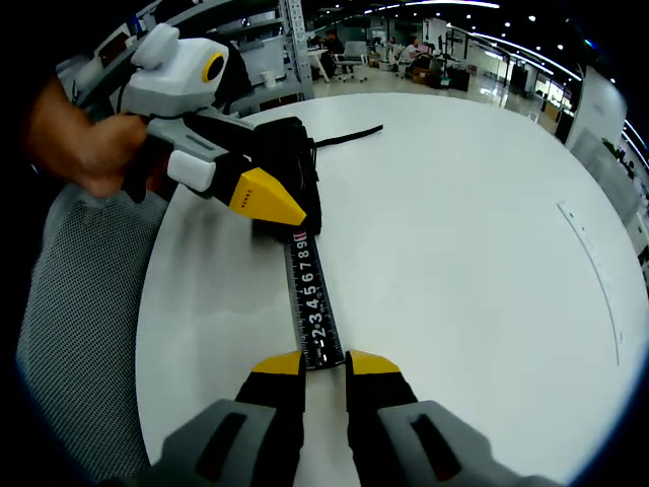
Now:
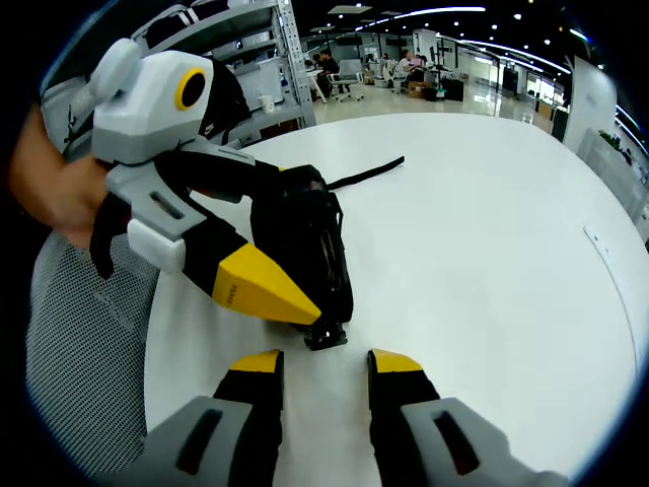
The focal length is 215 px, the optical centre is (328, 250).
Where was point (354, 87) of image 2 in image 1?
[358, 69]
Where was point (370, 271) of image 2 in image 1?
[342, 205]
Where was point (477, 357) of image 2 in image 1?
[430, 278]
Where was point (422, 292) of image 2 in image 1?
[383, 222]
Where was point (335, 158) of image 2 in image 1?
[325, 126]
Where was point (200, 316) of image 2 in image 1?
[199, 242]
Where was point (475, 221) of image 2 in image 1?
[440, 178]
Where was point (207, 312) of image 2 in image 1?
[206, 238]
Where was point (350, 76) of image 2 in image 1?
[354, 57]
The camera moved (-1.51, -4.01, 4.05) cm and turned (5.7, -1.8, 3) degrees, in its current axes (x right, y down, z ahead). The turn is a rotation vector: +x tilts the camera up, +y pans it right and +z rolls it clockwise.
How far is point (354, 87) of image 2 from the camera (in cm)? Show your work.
In image 1: (358, 69)
Lens distortion: too large to triangulate
Estimated depth: about 383.7 cm
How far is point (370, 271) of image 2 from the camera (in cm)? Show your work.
In image 1: (342, 205)
Lens distortion: small
With the camera's turn undone = (342, 205) rotated by (-5.7, 1.8, -3) degrees = (347, 226)
Disparity in y = 226 - 271 = -45 px
Pixels from centre = 226 - 250 = -24 px
Depth = (focal length * move down - pixels from centre * move ahead) / disparity = (215 * (-4.01) - (-24) * 4.05) / (-45) = (-862.15 - (-97.2)) / (-45) = -764.95 / (-45) = 17.0 cm
